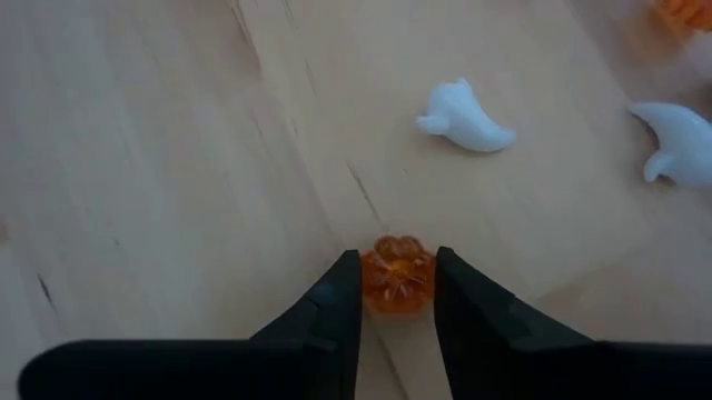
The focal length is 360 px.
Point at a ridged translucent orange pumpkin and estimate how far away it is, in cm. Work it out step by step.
Pixel: (396, 276)
Edge pixels: (398, 237), (398, 313)
Apparent size = 313 − 237 = 76 px
Actual size ≈ 2.2 cm
Distance = focal length × actual size / apparent size = 360 × 2.2 / 76 = 10.4 cm
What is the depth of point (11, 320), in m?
0.11
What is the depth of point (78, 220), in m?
0.11
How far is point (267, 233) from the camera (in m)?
0.11
